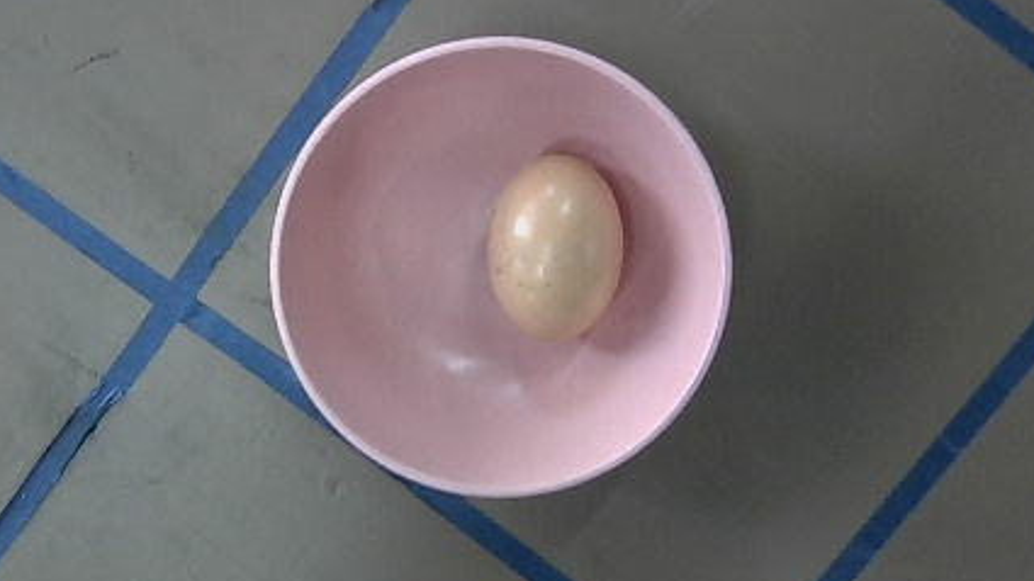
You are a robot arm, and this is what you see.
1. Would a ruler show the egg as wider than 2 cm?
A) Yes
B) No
A
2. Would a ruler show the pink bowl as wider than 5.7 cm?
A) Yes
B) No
A
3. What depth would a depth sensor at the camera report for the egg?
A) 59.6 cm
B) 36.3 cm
B
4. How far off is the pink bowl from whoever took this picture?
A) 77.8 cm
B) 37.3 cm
B
